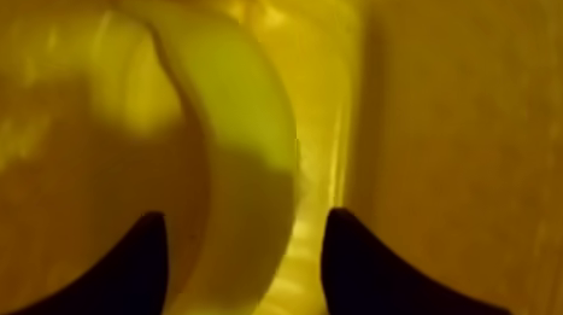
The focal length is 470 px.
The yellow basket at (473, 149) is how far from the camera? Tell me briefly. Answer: Roughly 157 mm.
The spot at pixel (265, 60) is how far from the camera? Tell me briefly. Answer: Roughly 186 mm.
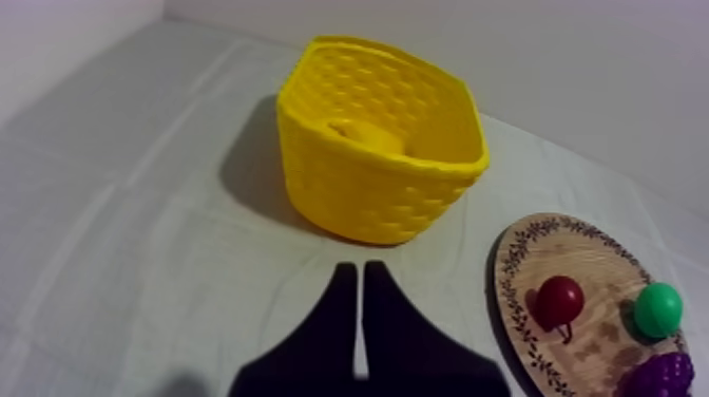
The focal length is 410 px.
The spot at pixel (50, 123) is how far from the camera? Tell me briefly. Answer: Roughly 392 mm.
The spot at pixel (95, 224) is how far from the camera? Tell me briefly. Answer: Roughly 312 mm.
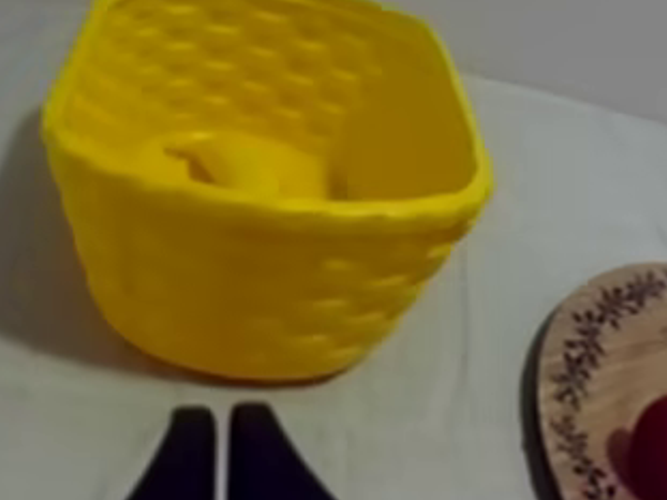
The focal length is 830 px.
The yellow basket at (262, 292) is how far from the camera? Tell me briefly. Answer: Roughly 343 mm.
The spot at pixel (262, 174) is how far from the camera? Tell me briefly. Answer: Roughly 508 mm.
